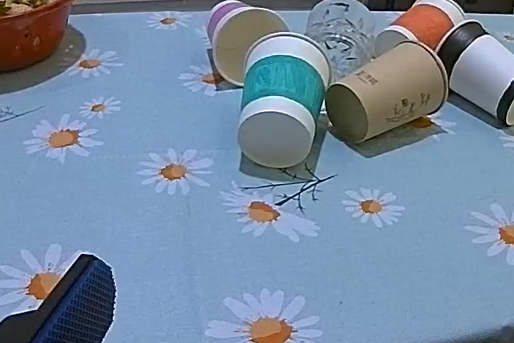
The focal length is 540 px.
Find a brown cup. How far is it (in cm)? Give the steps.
Location: (402, 85)
Edge pixels: (371, 60), (400, 124)
Size in the image = √((400 − 371)² + (124 − 60)²) = 70 px
True size ≈ 5.7 cm
Distance = focal length × true size ÷ size in the image = 540 × 5.7 ÷ 70 = 44.0 cm
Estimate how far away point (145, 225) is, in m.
0.327
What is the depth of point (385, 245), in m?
0.337
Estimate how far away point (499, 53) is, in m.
0.483
